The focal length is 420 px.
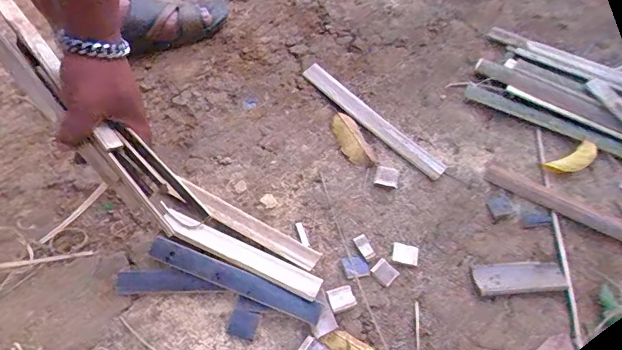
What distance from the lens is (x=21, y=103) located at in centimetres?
65.5

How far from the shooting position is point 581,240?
20.74 inches

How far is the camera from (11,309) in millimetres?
460

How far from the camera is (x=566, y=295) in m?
0.479

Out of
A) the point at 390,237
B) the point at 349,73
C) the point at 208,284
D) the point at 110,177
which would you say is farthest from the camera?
the point at 349,73

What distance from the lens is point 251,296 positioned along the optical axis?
463 millimetres

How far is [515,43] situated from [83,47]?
65.5 cm

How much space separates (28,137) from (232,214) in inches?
13.80

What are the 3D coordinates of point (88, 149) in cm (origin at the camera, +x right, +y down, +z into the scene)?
(-22.6, -2.6, 42.3)

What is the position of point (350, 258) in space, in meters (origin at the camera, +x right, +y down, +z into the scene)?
(0.047, 0.101, 0.502)

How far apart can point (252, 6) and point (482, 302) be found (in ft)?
2.050

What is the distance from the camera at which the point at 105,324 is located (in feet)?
1.502

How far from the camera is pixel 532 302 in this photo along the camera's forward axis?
47.5 cm

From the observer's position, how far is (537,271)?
0.493 metres

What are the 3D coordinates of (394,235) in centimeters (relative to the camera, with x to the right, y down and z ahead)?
(10.6, 7.7, 52.5)

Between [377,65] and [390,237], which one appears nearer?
[390,237]

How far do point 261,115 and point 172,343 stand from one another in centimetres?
32.8

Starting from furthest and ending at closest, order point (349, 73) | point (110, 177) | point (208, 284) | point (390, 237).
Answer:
point (349, 73), point (390, 237), point (208, 284), point (110, 177)

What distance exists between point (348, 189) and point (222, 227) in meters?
0.171

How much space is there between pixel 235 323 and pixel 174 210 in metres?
0.159

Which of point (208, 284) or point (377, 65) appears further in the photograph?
point (377, 65)

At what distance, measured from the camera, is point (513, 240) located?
1.720ft

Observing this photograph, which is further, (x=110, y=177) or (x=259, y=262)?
(x=259, y=262)
